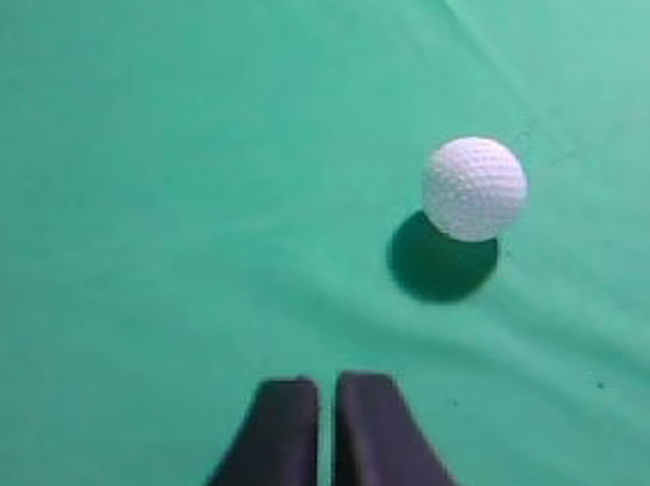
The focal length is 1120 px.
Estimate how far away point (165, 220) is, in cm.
43.4
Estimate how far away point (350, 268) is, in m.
0.424
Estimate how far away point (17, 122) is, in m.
0.466
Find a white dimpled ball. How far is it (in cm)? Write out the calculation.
Pixel: (473, 176)
Opposite edges: (423, 189), (525, 189)
Size in pixels = 525 - 423 = 102 px
True size: about 3.8 cm
Distance from the camera = focal length * true size / size in pixels = 1120 * 3.8 / 102 = 41.7 cm
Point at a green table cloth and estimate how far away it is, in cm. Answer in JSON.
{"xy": [30, 112], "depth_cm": 47.1}
